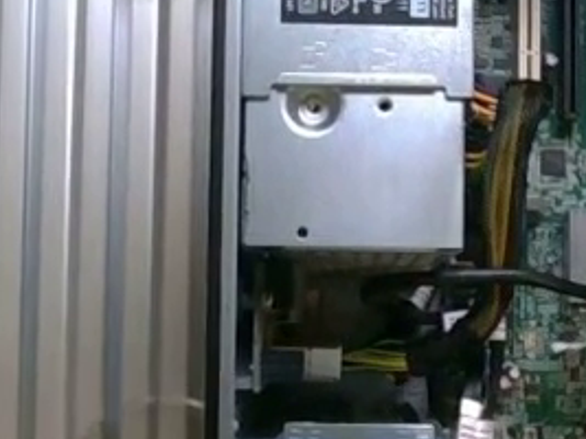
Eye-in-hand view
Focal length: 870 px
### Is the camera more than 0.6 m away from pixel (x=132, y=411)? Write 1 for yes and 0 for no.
0

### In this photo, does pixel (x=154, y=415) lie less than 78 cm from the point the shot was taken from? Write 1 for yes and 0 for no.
1

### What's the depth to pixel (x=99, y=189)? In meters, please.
0.431

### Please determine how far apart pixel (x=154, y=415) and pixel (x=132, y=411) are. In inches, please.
0.4

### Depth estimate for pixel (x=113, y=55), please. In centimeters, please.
43.8

